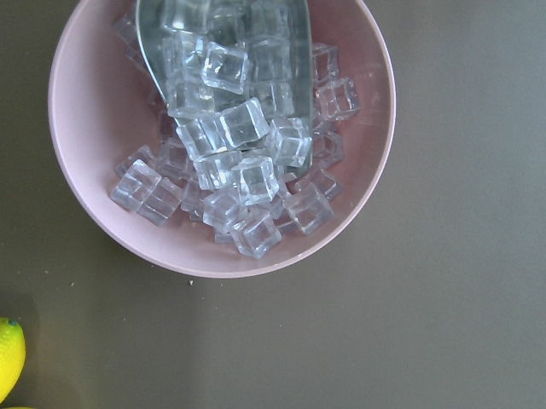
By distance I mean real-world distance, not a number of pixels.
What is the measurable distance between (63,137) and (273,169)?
0.125 meters

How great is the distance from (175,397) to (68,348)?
3.94 inches

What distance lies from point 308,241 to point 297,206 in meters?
0.026

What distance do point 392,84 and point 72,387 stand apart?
350mm

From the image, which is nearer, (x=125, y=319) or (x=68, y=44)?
(x=68, y=44)

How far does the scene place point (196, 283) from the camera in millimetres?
335

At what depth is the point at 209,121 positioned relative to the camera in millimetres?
237

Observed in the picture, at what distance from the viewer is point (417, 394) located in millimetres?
347

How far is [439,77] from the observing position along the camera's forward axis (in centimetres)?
32.8

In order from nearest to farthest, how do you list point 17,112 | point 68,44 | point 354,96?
point 68,44, point 354,96, point 17,112

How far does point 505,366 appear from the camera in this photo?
0.347m

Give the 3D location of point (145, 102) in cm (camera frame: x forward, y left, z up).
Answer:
(30.1, 9.8, 7.7)

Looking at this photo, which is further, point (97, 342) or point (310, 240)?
point (97, 342)

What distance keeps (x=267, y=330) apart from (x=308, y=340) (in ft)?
0.120

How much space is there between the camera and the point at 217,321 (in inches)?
13.31

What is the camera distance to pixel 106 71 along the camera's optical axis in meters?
0.260

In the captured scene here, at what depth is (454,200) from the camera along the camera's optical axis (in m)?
0.336

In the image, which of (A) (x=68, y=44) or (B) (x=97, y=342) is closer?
(A) (x=68, y=44)

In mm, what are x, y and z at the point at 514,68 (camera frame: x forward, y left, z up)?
(329, -202, 113)

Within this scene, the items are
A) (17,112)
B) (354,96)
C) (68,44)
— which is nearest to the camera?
(68,44)

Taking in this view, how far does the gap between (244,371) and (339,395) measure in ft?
0.284

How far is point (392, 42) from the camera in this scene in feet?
1.067

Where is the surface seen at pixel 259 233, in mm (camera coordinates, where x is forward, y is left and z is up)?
(253, 9, -20)
